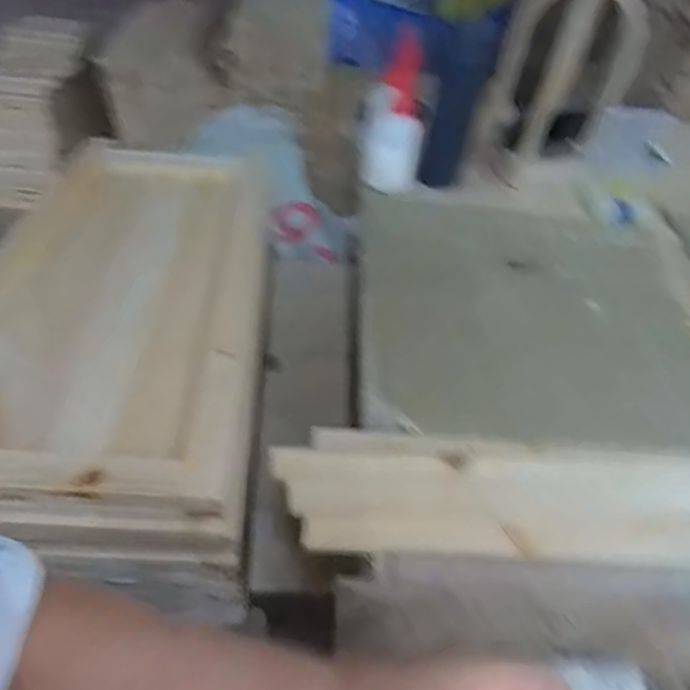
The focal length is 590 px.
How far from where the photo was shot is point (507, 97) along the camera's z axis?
2.626 ft

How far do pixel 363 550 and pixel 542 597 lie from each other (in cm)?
13.3

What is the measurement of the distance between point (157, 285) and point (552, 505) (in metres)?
0.385

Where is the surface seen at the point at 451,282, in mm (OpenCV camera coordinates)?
(123, -73, 685)

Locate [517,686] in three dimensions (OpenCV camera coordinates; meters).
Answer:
(0.081, 0.161, 0.279)

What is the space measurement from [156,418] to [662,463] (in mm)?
432

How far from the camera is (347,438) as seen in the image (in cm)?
52.0

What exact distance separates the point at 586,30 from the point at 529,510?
23.37 inches

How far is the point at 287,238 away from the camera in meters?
1.137

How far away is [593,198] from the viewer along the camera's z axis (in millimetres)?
814

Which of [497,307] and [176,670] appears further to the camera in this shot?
[497,307]

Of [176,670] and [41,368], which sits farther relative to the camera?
[41,368]

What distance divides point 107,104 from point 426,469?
4.818ft

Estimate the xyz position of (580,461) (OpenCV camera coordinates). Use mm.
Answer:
(205, 101, 516)

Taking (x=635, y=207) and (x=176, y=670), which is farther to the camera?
(x=635, y=207)

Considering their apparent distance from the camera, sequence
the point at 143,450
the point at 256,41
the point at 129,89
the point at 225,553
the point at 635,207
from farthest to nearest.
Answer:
the point at 129,89
the point at 256,41
the point at 635,207
the point at 225,553
the point at 143,450

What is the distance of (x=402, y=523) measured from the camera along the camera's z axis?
46.9 centimetres

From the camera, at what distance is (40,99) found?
4.993ft

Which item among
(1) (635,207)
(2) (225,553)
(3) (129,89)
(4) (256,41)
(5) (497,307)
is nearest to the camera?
(2) (225,553)

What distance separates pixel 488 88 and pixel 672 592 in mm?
631

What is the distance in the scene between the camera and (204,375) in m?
0.437

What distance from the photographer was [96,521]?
39.9 centimetres

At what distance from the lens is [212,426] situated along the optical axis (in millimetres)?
403
